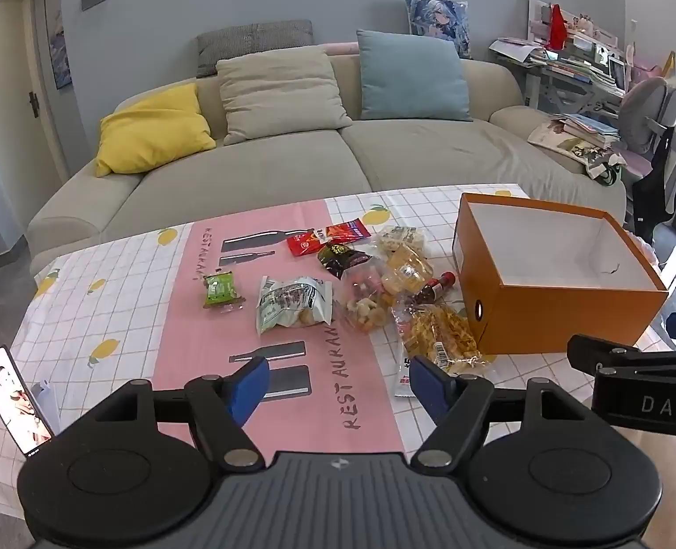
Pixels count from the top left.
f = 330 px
**Question:** So how far away from us is the sofa @ (293, 166) in this picture?
**Answer:** Depth: 82.8 centimeters.

**Question:** How much distance separates the camera from the yellow noodle-snack bag @ (443, 338)?
**Answer:** Roughly 35.0 centimeters.

**Question:** What distance is pixel (574, 273) from the camera at?
**Answer:** I'd say 47.6 centimeters.

**Question:** camera distance: the small dark bottle @ (436, 287) less than the red pack @ (326, 239)? Yes or no?
**Answer:** Yes

**Question:** Q: distance between the sofa @ (293, 166) and the yellow noodle-snack bag @ (443, 338)?
**Answer:** About 63.9 centimeters, straight-line.

